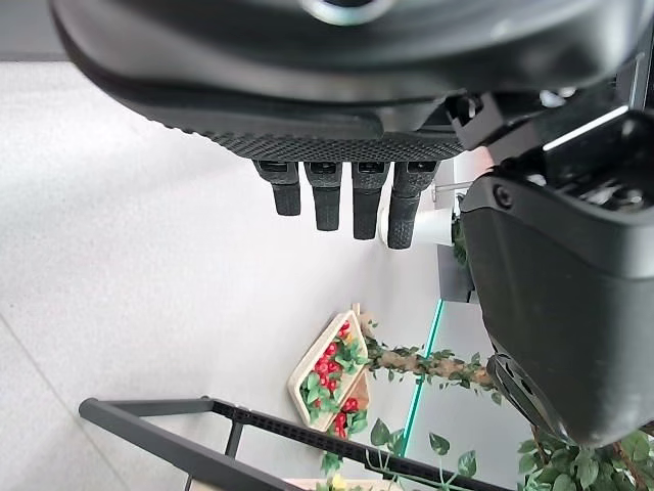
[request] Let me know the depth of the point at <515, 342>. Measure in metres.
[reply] 0.079 metres
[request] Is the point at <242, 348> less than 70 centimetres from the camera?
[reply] no
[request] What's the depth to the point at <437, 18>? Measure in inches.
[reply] 1.7 inches
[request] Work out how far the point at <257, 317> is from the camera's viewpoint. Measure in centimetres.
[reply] 99.1 centimetres
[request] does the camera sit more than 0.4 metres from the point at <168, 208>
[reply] yes
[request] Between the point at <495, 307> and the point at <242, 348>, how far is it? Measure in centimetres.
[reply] 95.8 centimetres
